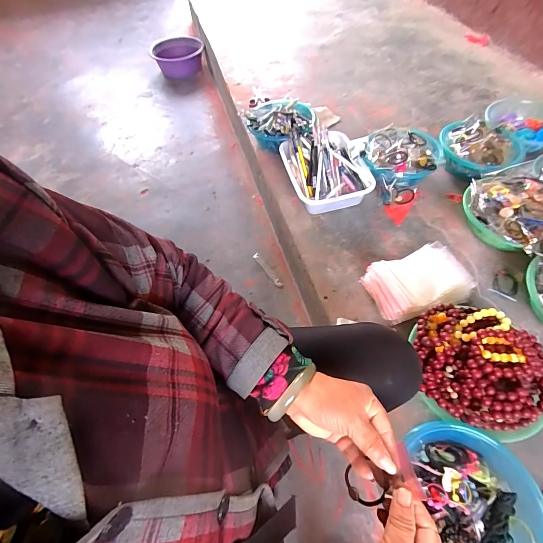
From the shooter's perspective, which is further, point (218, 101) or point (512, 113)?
point (218, 101)

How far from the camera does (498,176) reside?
81.3 cm

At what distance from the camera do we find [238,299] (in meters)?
0.384

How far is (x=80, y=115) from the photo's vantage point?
1795mm

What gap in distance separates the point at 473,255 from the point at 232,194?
844 millimetres

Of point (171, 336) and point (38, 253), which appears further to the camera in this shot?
point (171, 336)

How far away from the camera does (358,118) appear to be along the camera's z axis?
3.765 ft

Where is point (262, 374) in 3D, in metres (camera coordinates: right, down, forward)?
(-0.009, 0.109, 0.334)

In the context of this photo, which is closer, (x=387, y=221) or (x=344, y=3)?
(x=387, y=221)

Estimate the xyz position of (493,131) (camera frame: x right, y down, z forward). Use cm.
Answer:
(63.3, -39.9, 90.5)

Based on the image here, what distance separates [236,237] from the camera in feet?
3.544

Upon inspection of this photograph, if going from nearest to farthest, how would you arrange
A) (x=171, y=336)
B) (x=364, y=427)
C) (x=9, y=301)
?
(x=9, y=301), (x=171, y=336), (x=364, y=427)

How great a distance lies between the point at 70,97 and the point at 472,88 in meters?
2.070

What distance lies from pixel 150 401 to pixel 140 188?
128.4cm

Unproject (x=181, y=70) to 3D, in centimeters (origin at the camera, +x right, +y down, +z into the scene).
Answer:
(-52.4, -117.2, 185.4)

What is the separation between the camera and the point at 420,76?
1.263 meters

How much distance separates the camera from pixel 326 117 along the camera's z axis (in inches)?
45.37

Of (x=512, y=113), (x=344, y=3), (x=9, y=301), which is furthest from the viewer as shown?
(x=344, y=3)

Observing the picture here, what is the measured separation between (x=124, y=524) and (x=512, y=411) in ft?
1.845

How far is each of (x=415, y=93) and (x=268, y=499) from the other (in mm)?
1394

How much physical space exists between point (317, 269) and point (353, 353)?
35.7cm

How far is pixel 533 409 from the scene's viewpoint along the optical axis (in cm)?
50.9

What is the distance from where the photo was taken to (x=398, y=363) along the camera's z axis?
0.449 metres
